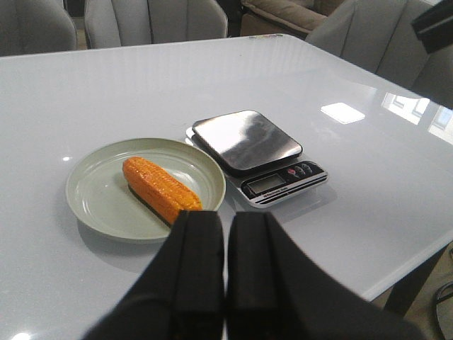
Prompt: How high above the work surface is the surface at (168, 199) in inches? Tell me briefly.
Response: Relative to the work surface, the height of the surface at (168, 199) is 1.8 inches.

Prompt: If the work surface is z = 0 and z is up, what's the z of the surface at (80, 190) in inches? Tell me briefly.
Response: Relative to the work surface, the height of the surface at (80, 190) is 0.7 inches.

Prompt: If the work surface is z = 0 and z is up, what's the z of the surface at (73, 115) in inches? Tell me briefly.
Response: Relative to the work surface, the height of the surface at (73, 115) is 0.0 inches.

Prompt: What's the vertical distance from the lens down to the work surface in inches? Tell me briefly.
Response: The lens's height over the work surface is 13.0 inches.

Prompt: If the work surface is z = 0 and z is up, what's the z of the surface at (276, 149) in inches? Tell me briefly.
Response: Relative to the work surface, the height of the surface at (276, 149) is 1.5 inches.

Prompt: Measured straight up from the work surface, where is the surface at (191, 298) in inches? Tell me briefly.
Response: Relative to the work surface, the height of the surface at (191, 298) is 10.3 inches.

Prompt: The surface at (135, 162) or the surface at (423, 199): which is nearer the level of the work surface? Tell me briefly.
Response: Of the surface at (135, 162) and the surface at (423, 199), the surface at (423, 199) is lower.

